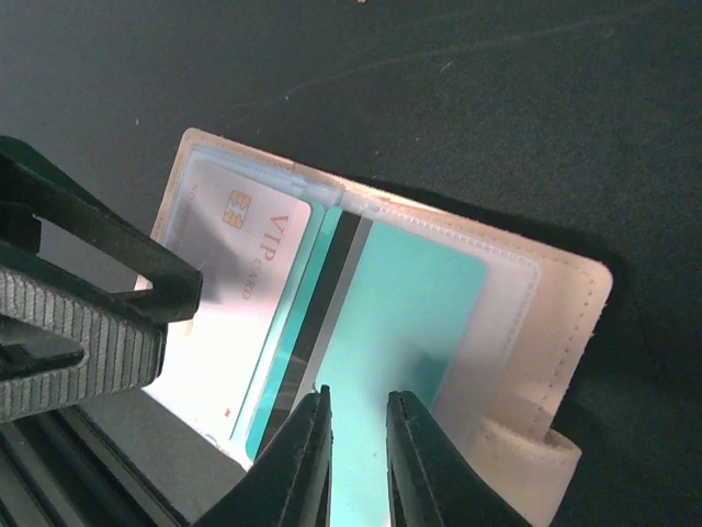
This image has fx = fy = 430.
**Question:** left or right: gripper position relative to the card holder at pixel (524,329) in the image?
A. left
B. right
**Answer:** A. left

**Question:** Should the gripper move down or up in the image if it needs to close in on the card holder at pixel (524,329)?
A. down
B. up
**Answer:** B. up

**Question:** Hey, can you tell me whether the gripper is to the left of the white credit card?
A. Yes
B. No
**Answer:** B. No

